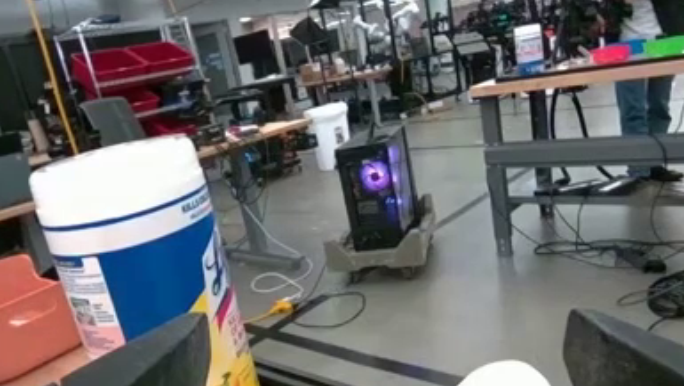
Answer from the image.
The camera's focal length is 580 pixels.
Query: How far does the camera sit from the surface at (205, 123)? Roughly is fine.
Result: Approximately 10 feet.
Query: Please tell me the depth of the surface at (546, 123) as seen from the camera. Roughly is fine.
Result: Approximately 7 feet.
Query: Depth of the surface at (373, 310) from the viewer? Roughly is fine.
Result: Approximately 7 feet.
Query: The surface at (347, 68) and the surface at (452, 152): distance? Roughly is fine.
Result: Approximately 3 feet.
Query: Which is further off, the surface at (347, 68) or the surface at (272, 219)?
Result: The surface at (347, 68).
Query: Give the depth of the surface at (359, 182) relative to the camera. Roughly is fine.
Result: Approximately 8 feet.
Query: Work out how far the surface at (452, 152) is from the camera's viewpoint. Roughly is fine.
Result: Approximately 13 feet.
